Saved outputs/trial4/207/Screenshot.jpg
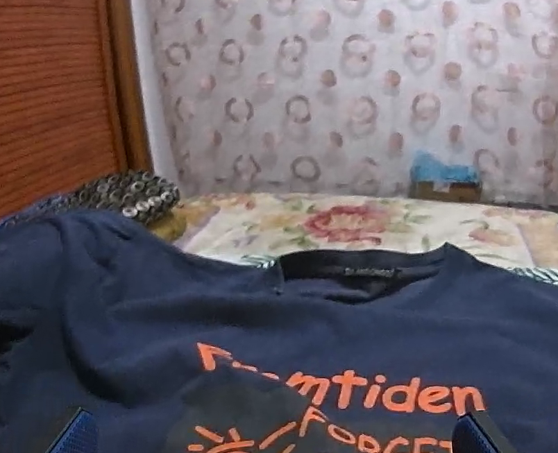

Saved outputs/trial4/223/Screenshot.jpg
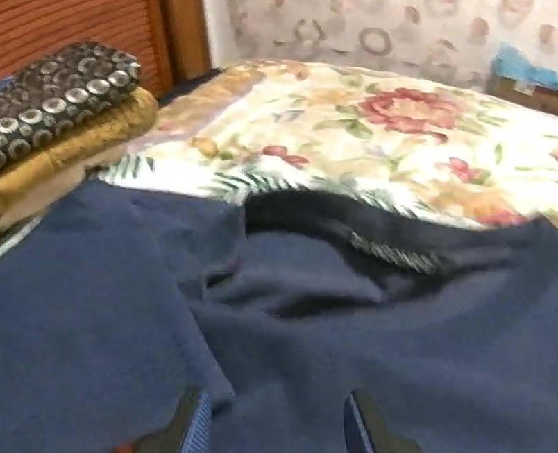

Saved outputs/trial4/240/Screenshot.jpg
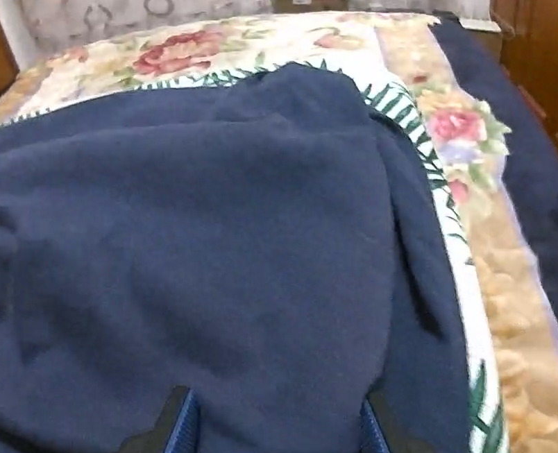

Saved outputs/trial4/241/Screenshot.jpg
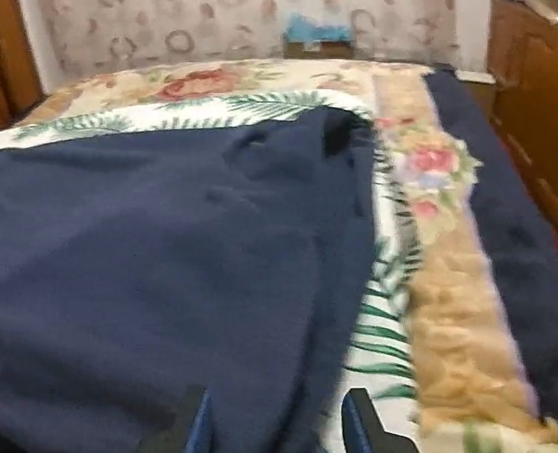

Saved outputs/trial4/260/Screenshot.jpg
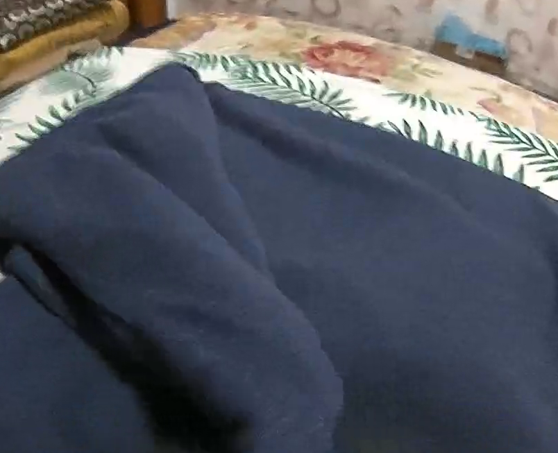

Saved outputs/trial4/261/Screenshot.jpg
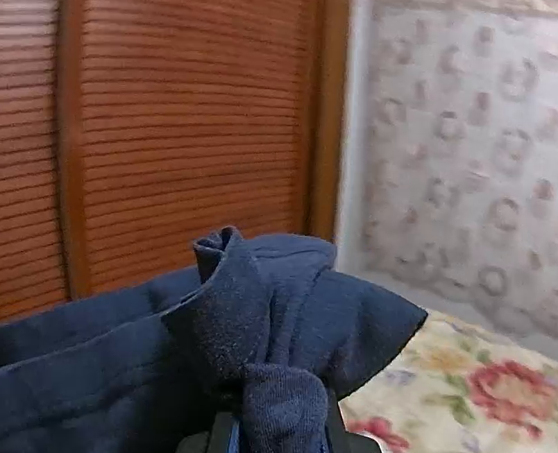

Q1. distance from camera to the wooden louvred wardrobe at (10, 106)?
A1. 0.67 meters

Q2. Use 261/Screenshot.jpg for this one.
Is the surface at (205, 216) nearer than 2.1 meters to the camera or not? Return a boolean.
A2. true

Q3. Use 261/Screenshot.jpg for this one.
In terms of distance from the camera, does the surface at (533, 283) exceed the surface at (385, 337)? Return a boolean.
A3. true

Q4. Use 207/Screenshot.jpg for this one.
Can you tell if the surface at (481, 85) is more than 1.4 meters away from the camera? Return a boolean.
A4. true

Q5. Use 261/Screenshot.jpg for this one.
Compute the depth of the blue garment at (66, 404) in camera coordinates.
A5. 0.11 meters

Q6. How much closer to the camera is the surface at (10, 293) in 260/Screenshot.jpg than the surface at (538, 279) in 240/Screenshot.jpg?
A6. 0.31 meters

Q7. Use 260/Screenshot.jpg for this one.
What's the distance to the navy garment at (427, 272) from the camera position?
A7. 0.15 meters

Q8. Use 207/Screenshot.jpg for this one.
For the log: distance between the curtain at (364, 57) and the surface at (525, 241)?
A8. 1.26 meters

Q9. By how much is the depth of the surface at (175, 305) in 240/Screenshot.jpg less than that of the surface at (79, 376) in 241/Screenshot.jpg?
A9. 0.03 meters

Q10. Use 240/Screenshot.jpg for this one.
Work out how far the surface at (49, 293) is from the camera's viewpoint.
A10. 0.14 meters

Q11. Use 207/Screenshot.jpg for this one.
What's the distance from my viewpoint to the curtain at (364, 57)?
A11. 1.98 meters

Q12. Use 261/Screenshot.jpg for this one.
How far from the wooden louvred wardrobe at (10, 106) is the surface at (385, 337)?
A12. 0.81 meters

